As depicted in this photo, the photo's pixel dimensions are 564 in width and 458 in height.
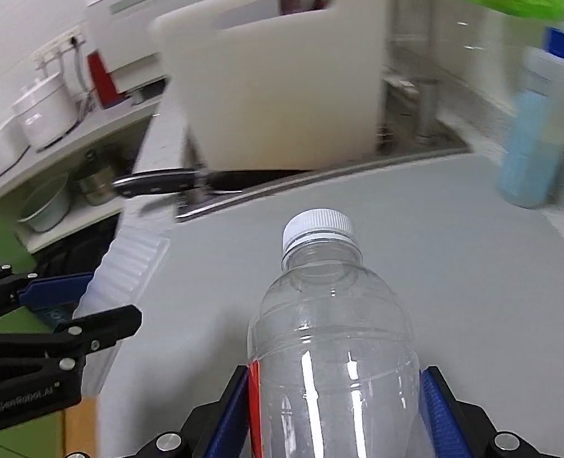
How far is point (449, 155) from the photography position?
1.360ft

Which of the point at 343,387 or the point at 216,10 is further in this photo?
the point at 216,10

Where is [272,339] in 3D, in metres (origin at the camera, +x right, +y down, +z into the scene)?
(-0.003, 0.035, 0.104)

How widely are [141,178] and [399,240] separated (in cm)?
32.0

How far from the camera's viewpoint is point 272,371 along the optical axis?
9.5 centimetres

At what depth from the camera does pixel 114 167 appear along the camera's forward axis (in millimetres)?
1314

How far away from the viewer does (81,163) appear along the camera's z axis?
1327 millimetres

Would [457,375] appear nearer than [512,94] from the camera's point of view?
Yes

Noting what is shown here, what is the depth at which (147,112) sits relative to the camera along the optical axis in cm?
103.6

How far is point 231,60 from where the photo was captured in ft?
1.090

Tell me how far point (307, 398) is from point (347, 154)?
413mm

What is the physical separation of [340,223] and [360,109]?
1.076 ft

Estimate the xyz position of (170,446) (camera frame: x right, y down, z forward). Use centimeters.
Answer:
(-2.9, 5.0, 6.7)

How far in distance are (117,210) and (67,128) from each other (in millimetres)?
405

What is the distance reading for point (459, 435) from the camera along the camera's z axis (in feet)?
0.204

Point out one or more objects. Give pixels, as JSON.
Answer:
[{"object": "tray", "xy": [123, 269]}, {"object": "clear empty plastic bottle", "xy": [334, 414]}]

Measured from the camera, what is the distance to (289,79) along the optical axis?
36.2cm

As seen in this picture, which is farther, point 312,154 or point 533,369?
point 312,154
